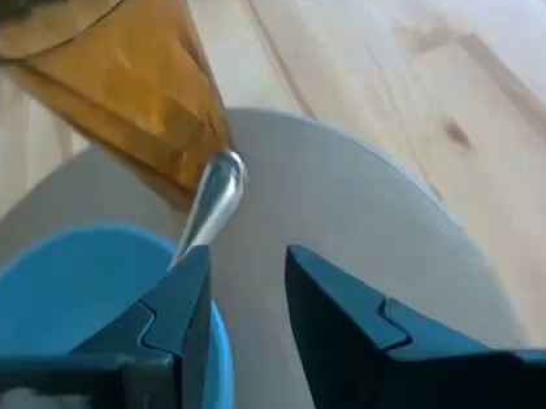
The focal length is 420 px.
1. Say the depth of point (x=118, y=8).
137 mm
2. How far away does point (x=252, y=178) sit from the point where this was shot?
285 mm
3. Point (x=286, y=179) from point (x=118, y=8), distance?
161 mm
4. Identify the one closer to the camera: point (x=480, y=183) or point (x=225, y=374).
point (x=225, y=374)
